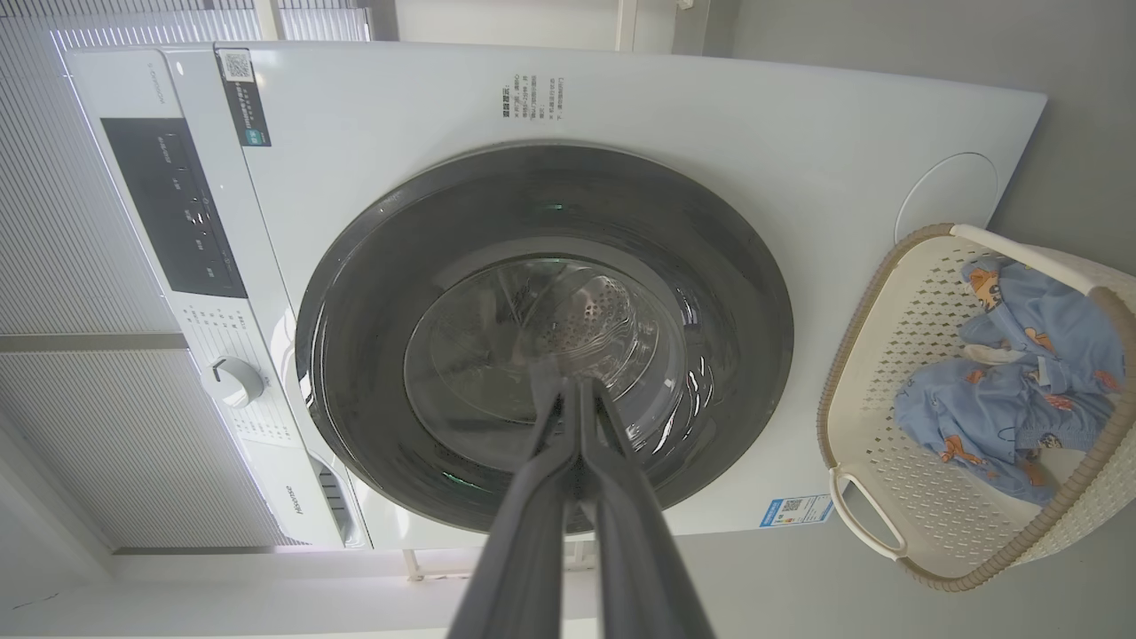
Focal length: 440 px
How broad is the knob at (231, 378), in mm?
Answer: 49 mm
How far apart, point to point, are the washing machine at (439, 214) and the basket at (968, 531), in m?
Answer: 0.540 m
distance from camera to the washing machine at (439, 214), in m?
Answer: 0.315 m
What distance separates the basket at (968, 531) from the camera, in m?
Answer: 0.386 m
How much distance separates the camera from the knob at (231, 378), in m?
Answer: 0.412 m
